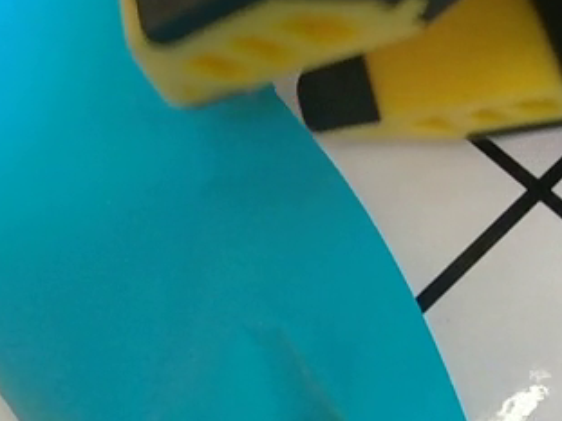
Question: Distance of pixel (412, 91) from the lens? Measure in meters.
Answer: 0.141 m

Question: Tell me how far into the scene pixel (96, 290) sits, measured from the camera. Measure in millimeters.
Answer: 160 mm

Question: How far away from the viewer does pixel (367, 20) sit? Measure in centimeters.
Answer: 9.0 cm

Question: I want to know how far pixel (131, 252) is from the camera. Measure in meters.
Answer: 0.160 m

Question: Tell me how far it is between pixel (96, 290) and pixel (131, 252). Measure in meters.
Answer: 0.011 m

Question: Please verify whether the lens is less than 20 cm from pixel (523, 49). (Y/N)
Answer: Y

